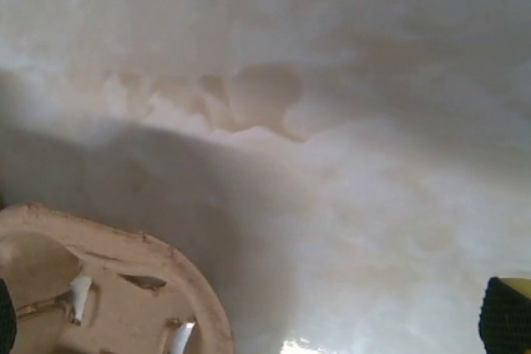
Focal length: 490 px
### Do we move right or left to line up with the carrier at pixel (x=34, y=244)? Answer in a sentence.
For alignment with the carrier at pixel (x=34, y=244), the direction of travel is left.

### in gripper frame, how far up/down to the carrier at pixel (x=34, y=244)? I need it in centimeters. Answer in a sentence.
The gripper's vertical error to the carrier at pixel (x=34, y=244), expressed in its own frame, is 4.7 centimeters down.

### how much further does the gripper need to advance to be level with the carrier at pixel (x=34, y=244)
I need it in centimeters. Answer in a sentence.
In the gripper's forward direction, the gap from the tips to the carrier at pixel (x=34, y=244) measures 7.3 centimeters.

